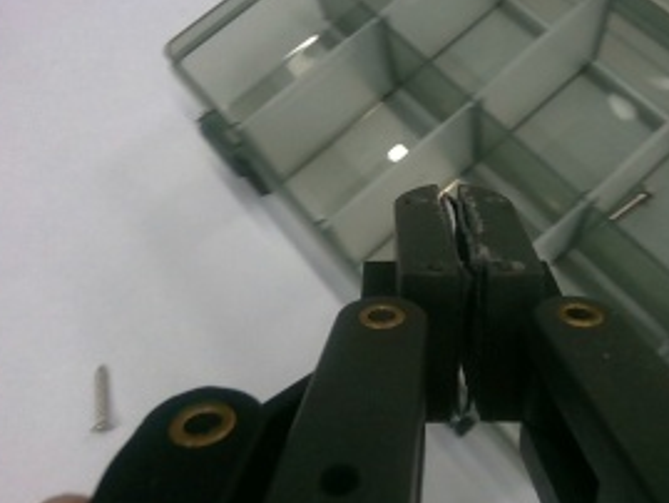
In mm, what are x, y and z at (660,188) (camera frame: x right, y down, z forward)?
(118, -23, 181)

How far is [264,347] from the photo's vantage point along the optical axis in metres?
0.205

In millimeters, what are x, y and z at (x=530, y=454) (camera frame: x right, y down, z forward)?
(29, 30, 76)

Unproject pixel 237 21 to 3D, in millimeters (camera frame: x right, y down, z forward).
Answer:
(-36, -88, 213)

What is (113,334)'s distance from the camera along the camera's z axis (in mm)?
224

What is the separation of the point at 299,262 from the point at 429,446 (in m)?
0.083

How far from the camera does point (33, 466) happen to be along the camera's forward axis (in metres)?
0.216

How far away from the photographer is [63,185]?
0.254 m

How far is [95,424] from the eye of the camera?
0.211 meters

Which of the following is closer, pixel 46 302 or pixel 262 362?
pixel 262 362

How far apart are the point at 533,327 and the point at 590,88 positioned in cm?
16.5

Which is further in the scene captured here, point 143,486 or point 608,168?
point 608,168

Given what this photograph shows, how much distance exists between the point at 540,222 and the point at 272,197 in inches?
4.17

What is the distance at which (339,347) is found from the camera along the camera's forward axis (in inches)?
2.78

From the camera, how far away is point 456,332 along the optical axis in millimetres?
81

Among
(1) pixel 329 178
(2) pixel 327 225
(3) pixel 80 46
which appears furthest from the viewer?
(3) pixel 80 46

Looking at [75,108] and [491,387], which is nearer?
[491,387]

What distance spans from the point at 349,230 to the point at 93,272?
0.119m

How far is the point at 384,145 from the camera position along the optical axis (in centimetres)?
21.7

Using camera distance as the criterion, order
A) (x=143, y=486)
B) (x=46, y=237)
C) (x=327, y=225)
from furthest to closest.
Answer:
(x=46, y=237), (x=327, y=225), (x=143, y=486)

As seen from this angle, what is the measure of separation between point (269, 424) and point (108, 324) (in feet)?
0.593

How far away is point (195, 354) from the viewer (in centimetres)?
21.2

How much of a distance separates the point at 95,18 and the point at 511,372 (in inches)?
11.11
